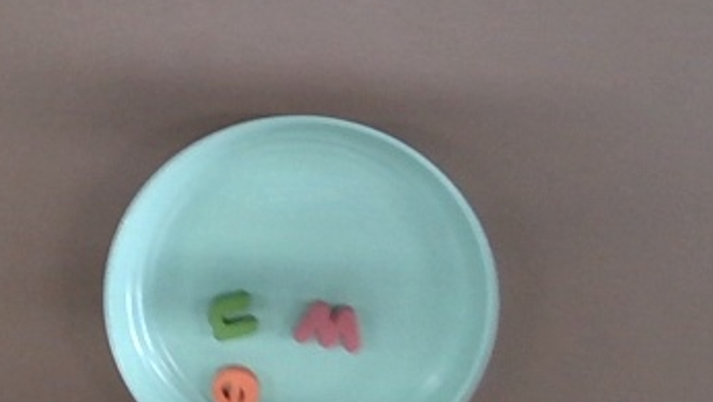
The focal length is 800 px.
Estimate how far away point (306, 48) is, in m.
0.399
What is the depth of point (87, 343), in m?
0.444
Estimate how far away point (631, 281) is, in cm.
41.5
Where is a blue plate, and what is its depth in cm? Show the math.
Pixel: (293, 211)
Edges: (106, 299), (497, 299)
Apparent size = 497 - 106 = 391 px
True size ≈ 19.7 cm
Depth = focal length × true size / apparent size = 800 × 19.7 / 391 = 40.3 cm
